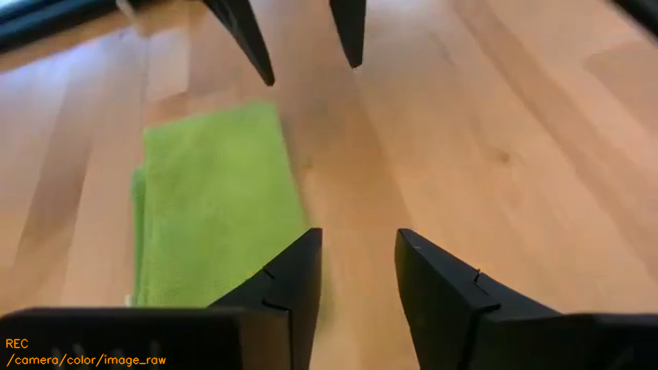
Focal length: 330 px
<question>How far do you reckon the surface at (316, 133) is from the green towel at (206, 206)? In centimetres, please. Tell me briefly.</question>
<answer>They're about 9.1 cm apart.</answer>
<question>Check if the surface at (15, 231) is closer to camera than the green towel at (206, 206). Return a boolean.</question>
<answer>False</answer>
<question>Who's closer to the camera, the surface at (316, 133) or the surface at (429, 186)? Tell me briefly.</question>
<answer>Going with the surface at (429, 186).</answer>
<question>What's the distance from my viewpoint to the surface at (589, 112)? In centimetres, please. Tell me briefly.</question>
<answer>Roughly 19.9 cm.</answer>
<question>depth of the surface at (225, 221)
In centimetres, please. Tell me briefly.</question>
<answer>Roughly 19.9 cm from the viewpoint.</answer>
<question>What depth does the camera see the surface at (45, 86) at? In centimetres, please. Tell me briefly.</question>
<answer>It's about 36.0 cm away.</answer>
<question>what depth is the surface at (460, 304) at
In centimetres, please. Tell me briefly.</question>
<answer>It's roughly 6.4 cm from the lens.</answer>
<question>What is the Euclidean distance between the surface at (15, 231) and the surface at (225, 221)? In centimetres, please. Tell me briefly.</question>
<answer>20.0 cm or so.</answer>
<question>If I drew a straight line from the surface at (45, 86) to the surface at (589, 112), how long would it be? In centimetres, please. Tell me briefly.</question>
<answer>Looks like 50.0 cm.</answer>
